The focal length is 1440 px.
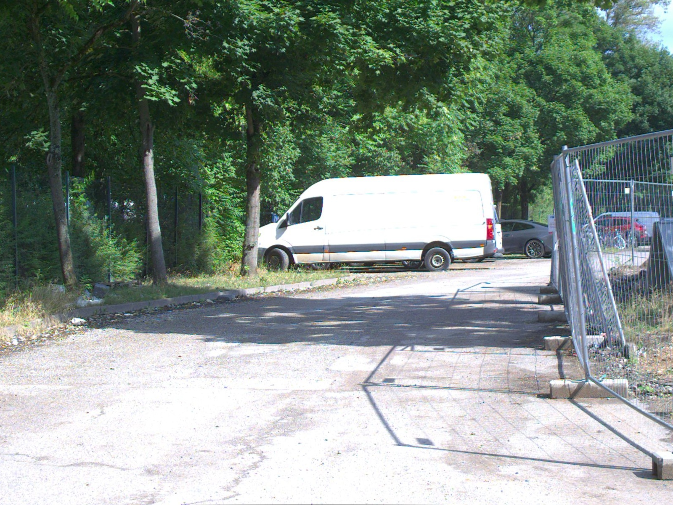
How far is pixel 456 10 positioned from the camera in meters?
29.4

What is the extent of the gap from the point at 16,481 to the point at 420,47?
2120cm

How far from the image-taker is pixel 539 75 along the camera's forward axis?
216 feet

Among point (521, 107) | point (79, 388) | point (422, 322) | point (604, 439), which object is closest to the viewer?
point (604, 439)

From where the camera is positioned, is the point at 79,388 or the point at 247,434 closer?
the point at 247,434

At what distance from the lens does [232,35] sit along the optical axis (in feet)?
84.4

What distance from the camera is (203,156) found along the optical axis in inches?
1448

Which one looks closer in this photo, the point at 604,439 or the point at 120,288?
the point at 604,439

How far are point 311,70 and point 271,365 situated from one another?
1449cm

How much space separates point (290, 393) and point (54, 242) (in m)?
10.9

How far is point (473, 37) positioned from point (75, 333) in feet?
43.8

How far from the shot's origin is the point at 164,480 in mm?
8450

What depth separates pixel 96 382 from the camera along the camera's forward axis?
516 inches

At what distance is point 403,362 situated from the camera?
14607 mm

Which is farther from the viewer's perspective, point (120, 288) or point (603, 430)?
point (120, 288)

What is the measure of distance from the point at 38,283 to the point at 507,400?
1105 centimetres

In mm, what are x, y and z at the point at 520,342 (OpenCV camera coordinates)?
(2032, 992, 16005)

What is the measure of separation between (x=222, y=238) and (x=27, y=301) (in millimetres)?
17574

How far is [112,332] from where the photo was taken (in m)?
17.8

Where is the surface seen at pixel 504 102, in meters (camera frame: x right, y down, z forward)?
(6.14, -5.47, 52.88)

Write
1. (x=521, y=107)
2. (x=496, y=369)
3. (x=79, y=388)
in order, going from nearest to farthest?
(x=79, y=388)
(x=496, y=369)
(x=521, y=107)

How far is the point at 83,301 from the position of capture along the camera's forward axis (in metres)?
20.3

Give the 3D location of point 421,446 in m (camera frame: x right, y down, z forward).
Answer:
(0.56, 1.29, 9.64)
